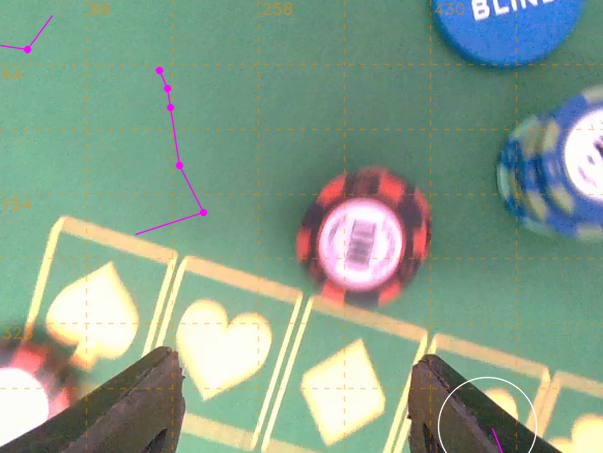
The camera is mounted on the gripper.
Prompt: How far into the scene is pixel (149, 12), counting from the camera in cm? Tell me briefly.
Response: The depth is 13.3 cm.

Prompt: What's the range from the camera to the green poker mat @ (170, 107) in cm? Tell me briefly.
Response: That's 13.4 cm.

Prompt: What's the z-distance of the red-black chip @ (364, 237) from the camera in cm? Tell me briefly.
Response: Roughly 12.7 cm from the viewpoint.

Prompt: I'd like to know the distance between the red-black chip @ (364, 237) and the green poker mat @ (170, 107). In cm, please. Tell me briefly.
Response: It's about 7.7 cm.

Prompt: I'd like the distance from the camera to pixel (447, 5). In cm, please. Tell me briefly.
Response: 12.9 cm.

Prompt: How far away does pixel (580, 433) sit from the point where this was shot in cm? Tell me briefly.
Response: That's 14.2 cm.

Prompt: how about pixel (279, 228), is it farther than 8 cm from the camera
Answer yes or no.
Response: yes

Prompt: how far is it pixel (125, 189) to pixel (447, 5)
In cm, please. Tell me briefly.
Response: 12.0 cm

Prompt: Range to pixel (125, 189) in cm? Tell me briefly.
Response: 13.6 cm from the camera.

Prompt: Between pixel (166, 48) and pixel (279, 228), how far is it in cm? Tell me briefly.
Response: Estimated: 7.1 cm.

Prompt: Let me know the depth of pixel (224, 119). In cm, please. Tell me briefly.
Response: 13.5 cm or so.

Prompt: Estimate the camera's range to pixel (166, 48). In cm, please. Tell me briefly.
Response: Roughly 13.4 cm from the viewpoint.

